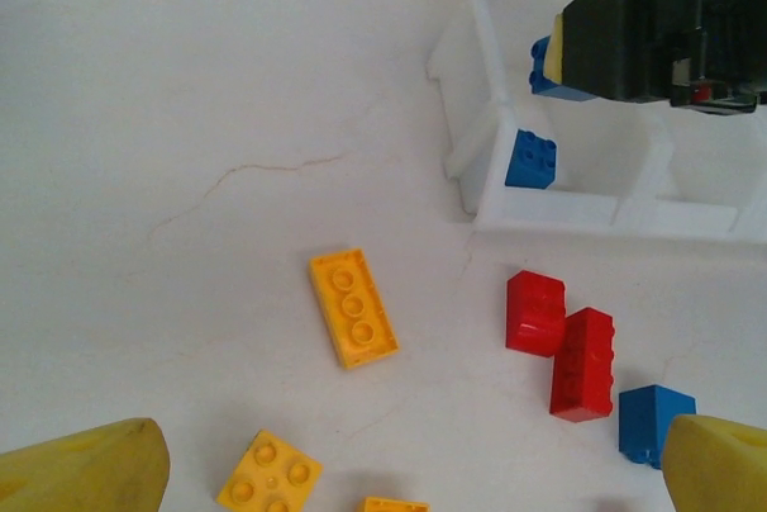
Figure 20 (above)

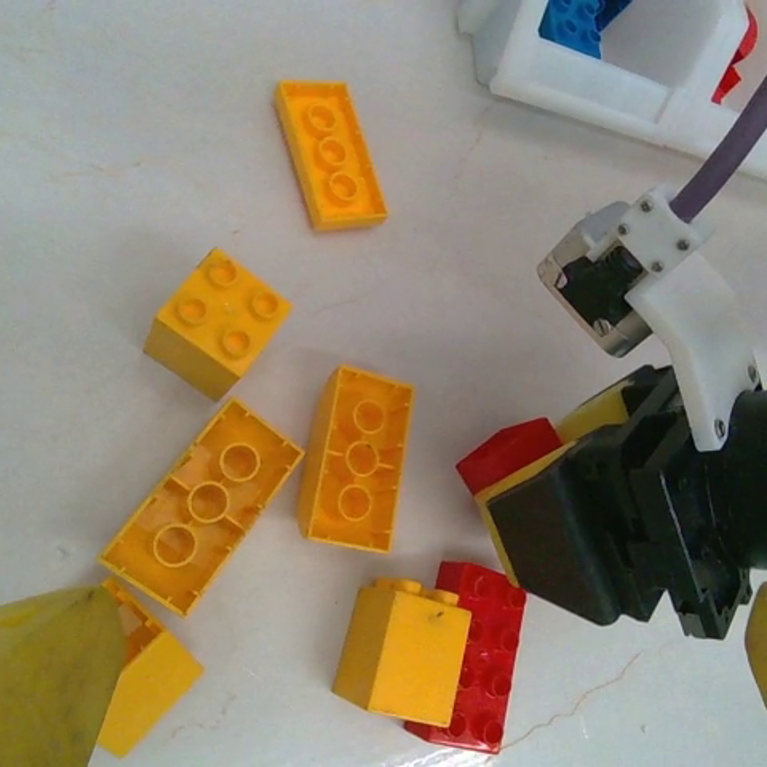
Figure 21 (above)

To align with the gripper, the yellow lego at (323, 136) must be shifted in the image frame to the right.
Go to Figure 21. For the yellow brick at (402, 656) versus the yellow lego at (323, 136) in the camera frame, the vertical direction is down.
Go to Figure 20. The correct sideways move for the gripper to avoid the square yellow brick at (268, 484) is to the right.
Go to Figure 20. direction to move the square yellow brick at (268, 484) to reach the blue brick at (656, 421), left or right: right
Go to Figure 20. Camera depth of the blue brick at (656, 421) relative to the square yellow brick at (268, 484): farther.
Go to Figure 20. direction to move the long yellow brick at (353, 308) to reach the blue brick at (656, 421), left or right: right
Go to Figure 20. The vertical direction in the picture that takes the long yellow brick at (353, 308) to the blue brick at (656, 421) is down.
